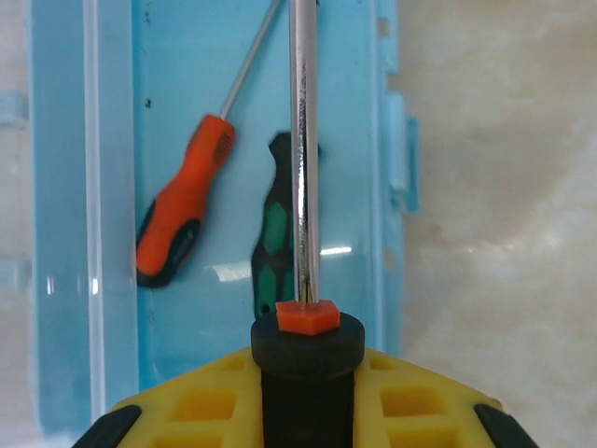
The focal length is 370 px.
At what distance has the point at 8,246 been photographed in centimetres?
25.2

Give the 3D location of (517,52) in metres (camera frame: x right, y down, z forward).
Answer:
(0.109, -0.087, 0.180)

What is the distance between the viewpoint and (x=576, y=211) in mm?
175

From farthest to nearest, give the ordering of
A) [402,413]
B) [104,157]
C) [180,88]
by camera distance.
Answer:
[180,88], [104,157], [402,413]

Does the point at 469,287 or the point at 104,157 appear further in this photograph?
the point at 469,287

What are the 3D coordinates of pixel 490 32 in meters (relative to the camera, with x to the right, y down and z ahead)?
(0.097, -0.099, 0.183)

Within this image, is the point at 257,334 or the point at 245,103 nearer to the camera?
the point at 257,334

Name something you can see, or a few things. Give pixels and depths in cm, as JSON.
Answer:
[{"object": "orange-handled screwdriver", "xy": [177, 233], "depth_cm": 19.4}, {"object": "black-and-orange screwdriver", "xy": [191, 191], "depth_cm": 19.7}]

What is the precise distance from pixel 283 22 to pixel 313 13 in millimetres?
143

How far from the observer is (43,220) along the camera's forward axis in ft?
0.52

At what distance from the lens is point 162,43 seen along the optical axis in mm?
221

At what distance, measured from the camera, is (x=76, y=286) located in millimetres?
172

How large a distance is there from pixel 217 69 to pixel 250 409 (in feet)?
0.65

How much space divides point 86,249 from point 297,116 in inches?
5.69

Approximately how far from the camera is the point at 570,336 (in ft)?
0.58

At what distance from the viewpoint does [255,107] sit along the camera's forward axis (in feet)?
0.68

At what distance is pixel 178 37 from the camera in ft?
0.72

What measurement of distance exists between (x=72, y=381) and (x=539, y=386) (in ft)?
0.73
